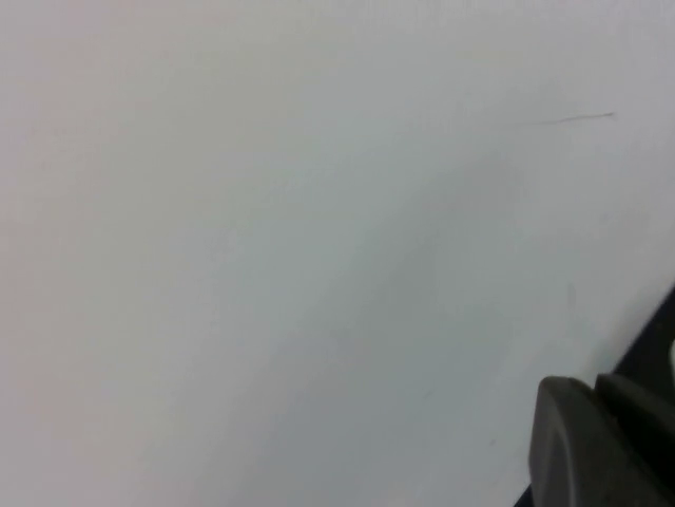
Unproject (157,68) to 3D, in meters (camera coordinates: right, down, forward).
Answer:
(-0.082, -0.087, 0.292)

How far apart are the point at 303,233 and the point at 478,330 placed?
191 mm

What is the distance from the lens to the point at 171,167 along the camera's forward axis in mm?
313

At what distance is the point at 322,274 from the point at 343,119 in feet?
0.308

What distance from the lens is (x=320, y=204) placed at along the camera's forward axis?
370mm

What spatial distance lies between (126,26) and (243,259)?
0.433 feet

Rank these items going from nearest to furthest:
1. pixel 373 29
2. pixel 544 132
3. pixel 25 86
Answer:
pixel 25 86 → pixel 373 29 → pixel 544 132

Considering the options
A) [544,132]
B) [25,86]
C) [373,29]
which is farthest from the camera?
[544,132]

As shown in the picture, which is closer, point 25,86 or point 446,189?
point 25,86

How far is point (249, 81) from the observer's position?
31.8cm

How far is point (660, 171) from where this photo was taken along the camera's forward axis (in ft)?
1.780

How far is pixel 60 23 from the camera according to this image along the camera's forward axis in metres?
0.265

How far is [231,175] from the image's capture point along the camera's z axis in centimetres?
33.2

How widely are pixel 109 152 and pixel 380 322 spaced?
21.3cm

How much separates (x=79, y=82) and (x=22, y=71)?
2.2cm

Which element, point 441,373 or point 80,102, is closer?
point 80,102

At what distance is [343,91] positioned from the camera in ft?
1.143

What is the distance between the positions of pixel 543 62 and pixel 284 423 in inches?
11.41

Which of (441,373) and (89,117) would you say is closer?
(89,117)

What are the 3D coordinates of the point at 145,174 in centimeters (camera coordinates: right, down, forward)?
(-9.3, -4.1, 30.7)

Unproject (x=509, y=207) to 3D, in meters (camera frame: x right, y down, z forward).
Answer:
(0.122, -0.038, 0.463)

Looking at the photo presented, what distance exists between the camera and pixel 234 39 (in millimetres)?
306

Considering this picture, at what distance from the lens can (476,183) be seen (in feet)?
1.421
